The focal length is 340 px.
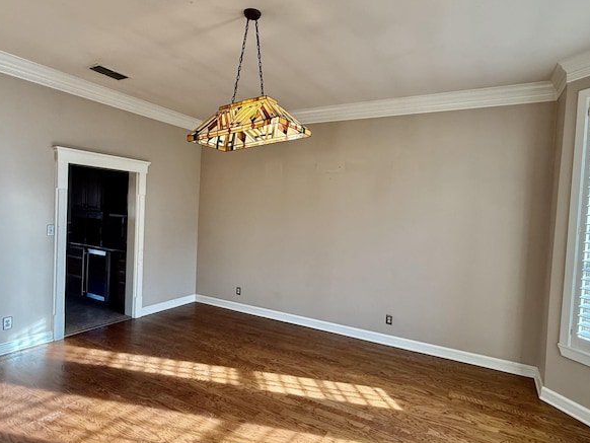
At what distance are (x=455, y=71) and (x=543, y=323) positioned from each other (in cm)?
249

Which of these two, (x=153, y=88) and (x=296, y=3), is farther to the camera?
(x=153, y=88)

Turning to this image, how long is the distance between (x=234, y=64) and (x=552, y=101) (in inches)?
120

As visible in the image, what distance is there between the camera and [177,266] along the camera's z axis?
523cm

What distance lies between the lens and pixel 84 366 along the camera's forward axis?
317cm

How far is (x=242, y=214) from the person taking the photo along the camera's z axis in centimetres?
512

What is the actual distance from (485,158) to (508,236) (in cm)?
84

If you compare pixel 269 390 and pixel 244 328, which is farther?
pixel 244 328

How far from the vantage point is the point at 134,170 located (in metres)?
4.43

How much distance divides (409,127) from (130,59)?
2.97 meters

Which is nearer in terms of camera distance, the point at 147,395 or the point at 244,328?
the point at 147,395

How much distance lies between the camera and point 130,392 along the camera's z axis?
9.09ft

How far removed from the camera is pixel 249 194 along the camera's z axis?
5053 millimetres

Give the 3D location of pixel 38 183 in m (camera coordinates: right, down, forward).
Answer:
(-2.66, -0.39, 3.53)

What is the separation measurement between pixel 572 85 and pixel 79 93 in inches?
190

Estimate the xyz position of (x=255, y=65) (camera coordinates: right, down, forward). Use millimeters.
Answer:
(-359, -1434, 3136)

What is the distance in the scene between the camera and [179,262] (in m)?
5.26

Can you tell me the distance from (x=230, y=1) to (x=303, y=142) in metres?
2.50

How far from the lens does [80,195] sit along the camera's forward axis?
227 inches

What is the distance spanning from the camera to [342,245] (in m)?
4.34

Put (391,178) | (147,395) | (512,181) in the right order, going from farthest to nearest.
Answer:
(391,178) → (512,181) → (147,395)

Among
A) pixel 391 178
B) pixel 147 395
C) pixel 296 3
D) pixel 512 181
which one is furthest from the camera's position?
pixel 391 178

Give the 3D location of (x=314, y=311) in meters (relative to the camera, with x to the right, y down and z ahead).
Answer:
(0.27, 1.22, 4.54)
